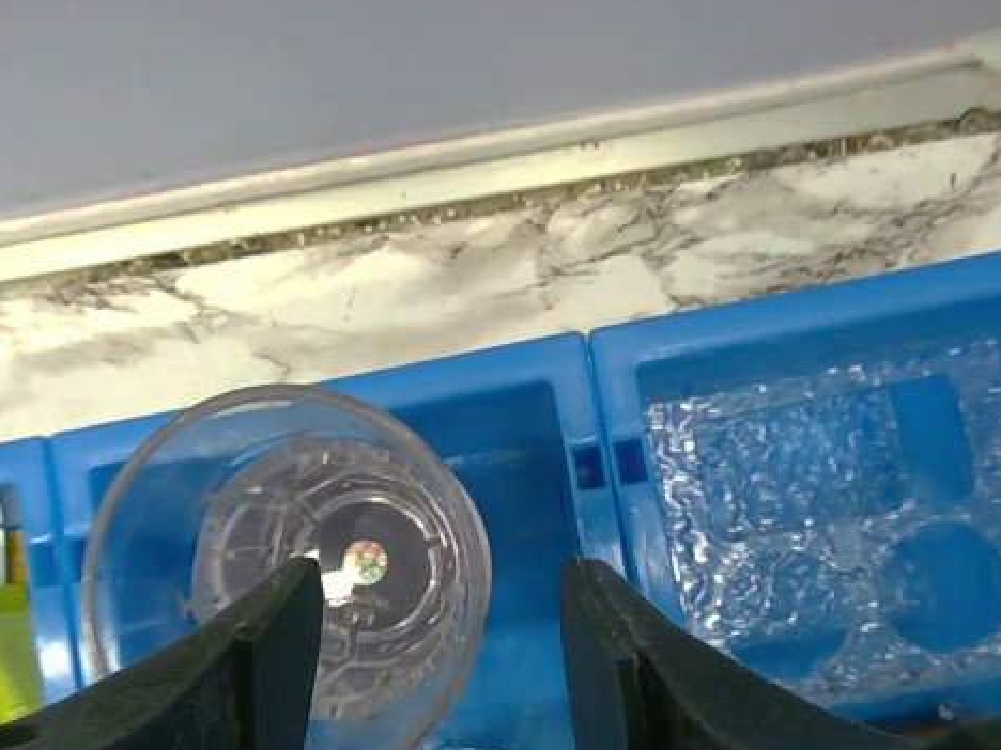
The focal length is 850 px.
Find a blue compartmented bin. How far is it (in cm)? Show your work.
Pixel: (875, 387)
Edge pixels: (874, 279), (889, 719)
Size in pixels = sqrt((889 - 874)**2 + (719 - 279)**2) = 440 px
True size ~ 12.7 cm
Distance from the camera = focal length * true size / size in pixels = 850 * 12.7 / 440 = 24.5 cm
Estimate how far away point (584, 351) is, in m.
0.222
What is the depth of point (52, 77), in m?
0.279
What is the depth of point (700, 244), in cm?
33.5
